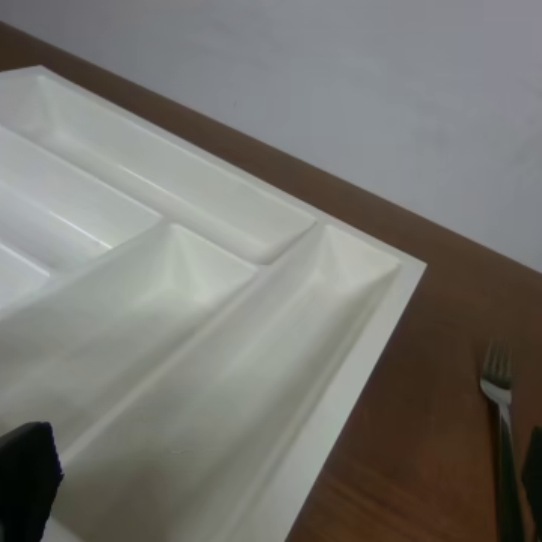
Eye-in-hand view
side-to-side offset of the fork at pixel [496, 371] from fingertips
Answer: Right: 171 millimetres.
please estimate depth for the fork at pixel [496, 371]
Answer: 402 millimetres.
